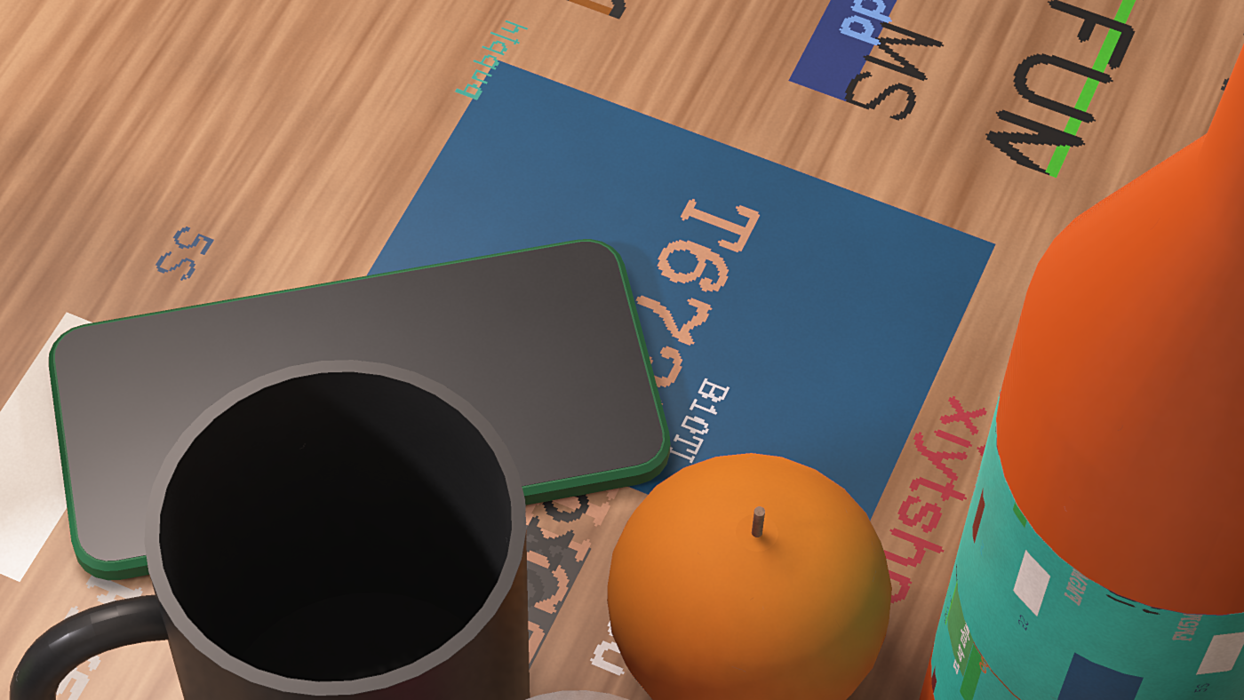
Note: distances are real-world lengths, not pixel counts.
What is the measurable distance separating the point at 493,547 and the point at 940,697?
107 millimetres

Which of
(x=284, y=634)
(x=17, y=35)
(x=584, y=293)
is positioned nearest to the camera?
(x=284, y=634)

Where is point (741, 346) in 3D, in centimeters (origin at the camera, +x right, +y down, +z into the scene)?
(3.2, -0.1, 72.4)

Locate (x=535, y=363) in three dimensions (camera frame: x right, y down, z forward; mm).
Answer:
(-22, 4, 710)

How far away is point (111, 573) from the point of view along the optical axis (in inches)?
26.74

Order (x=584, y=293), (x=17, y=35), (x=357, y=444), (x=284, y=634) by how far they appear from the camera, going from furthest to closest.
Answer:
(x=17, y=35)
(x=584, y=293)
(x=284, y=634)
(x=357, y=444)

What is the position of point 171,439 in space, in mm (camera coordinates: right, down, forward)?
(-114, 23, 696)

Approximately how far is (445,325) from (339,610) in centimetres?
8.5

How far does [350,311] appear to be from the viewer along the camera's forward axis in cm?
71.8

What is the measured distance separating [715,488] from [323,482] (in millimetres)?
90

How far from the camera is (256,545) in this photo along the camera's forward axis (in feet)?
2.094

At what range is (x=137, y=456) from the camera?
69.4 cm

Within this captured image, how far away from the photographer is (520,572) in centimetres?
57.0

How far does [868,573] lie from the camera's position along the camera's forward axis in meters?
0.632

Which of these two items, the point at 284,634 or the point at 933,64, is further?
the point at 933,64

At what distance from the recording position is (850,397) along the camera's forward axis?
716 millimetres

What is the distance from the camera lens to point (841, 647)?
626mm

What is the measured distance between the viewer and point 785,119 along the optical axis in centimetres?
76.4

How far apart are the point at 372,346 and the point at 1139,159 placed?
22.0 centimetres

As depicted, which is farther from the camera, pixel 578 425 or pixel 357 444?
pixel 578 425

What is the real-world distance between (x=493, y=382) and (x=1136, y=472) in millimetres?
253

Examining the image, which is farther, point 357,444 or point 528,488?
point 528,488
